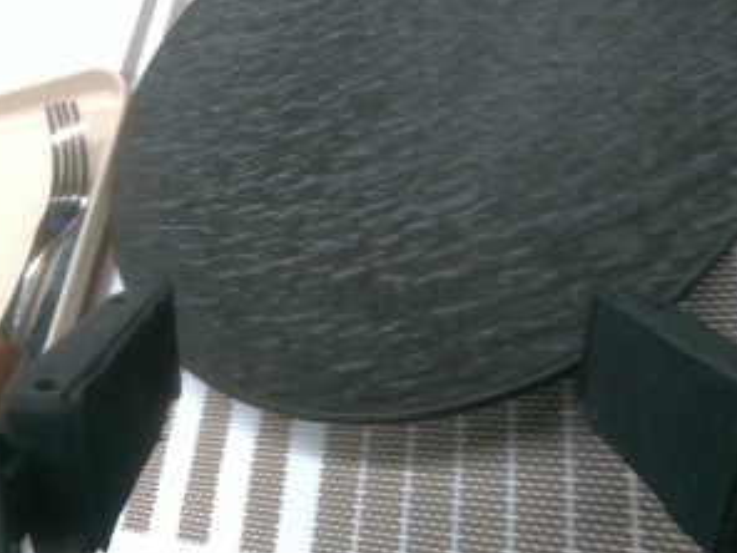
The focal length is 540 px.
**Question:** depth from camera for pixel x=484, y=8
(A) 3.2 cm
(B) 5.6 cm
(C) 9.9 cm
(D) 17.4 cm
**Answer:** D

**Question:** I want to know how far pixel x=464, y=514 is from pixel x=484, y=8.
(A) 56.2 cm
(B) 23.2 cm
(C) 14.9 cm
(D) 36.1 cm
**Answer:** C

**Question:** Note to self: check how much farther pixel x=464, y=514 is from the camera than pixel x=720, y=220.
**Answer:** 2.0 cm.

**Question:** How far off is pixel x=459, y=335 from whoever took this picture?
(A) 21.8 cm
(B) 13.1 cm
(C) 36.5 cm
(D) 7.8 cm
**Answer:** B

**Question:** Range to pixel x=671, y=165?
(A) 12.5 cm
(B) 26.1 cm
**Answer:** A

